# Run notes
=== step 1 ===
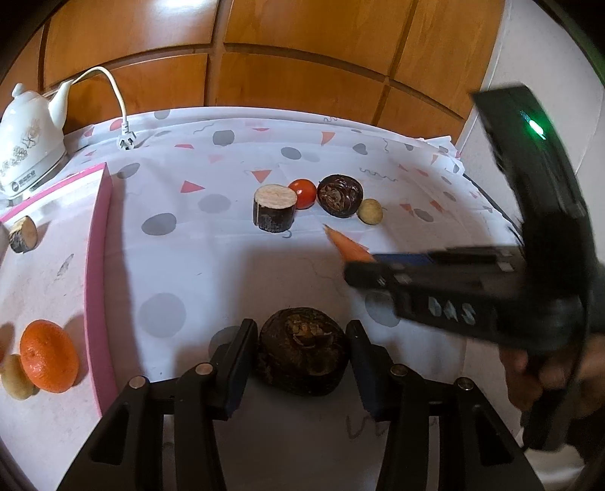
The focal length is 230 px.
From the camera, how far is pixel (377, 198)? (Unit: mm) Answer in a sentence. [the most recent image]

I'd say 277 mm.

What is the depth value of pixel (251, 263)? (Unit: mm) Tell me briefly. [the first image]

159 mm from the camera.

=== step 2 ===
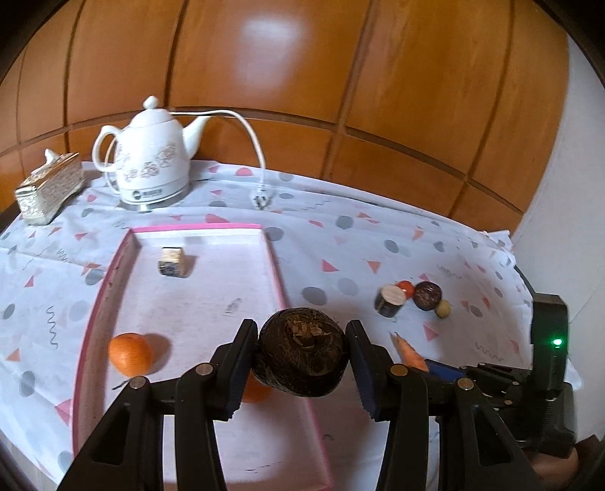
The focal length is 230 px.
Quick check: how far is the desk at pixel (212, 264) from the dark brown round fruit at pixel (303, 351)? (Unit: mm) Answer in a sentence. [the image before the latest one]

My estimate is 89 mm.

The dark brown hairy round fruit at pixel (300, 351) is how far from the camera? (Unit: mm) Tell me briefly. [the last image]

Approximately 97 mm.

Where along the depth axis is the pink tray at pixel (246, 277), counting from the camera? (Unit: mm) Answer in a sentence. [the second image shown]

It's roughly 264 mm from the lens.

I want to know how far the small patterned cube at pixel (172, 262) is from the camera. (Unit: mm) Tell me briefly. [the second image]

Depth: 220 mm.

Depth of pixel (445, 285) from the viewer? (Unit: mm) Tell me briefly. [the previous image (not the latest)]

72 mm or so.

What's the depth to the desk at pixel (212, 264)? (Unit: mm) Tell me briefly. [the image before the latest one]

Around 150 mm.

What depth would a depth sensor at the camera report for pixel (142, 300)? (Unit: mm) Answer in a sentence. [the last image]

It's about 204 mm away.

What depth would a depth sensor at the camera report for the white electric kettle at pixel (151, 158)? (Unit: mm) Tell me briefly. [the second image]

Estimated at 286 mm.

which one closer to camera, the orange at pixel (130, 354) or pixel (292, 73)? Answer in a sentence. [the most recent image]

Pretty sure it's the orange at pixel (130, 354).

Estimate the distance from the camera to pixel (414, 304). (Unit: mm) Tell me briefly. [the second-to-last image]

Approximately 81 mm.

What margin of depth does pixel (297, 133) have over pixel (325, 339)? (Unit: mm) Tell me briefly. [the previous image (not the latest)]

Roughly 217 mm farther from the camera.

